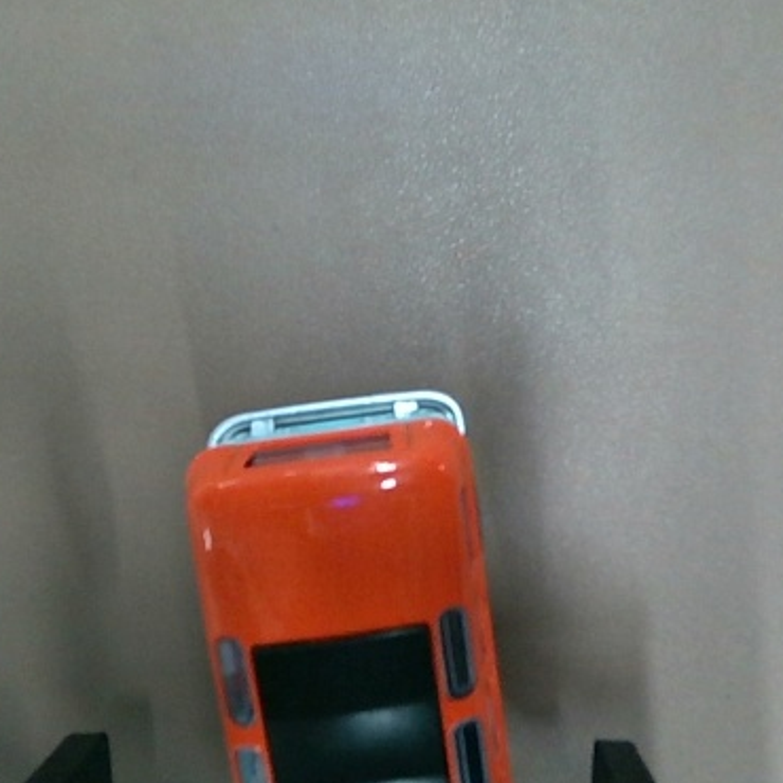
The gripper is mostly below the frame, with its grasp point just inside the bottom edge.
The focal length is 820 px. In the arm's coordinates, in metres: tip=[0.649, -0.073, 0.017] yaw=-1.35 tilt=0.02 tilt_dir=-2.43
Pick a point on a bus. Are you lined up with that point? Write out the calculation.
Bus: at (356, 690)
Where the gripper would land: (359, 760)
Error right in the picture ≈ 0.001 m
Error up in the picture ≈ 0.028 m
Picture right, in the arm's axes = (cos(yaw), sin(yaw)) = (cos(-1.35), sin(-1.35)) = (0.219, -0.976)
Picture up, in the arm's axes = (-sin(yaw), cos(yaw)) = (0.976, 0.219)
Move = error right × picture right + error up × picture up = 0.001 × (0.219, -0.976) + 0.028 × (0.976, 0.219) = (0.028, 0.005) m
Goal = tip + move = (0.649, -0.073) + (0.028, 0.005) = (0.677, -0.068) m
Length of the move = √(0.028² + 0.005²) = 0.028 m
Lined up (within 0.02 m)? 0.028 ≥ 0.02, so no
